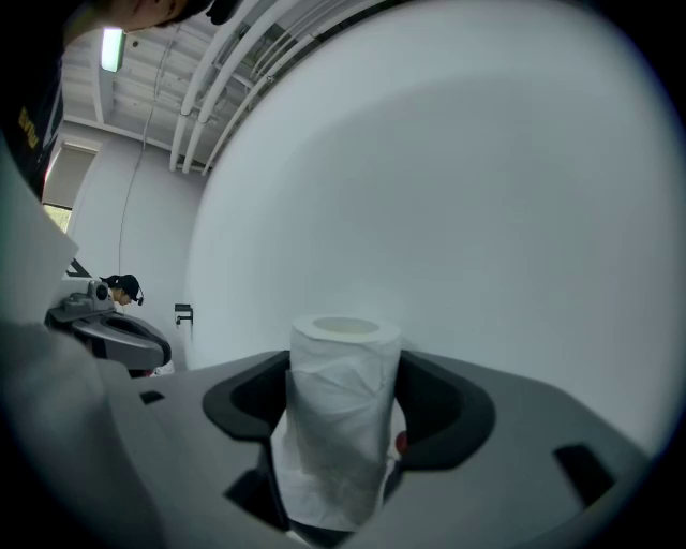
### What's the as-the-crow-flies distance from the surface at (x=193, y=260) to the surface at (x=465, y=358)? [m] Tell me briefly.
About 1.369m.

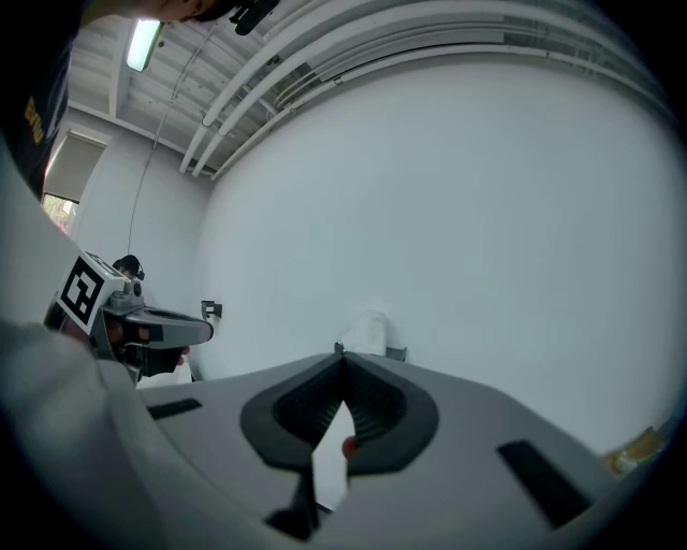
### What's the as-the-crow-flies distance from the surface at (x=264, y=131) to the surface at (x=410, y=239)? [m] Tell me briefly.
About 1.601m.

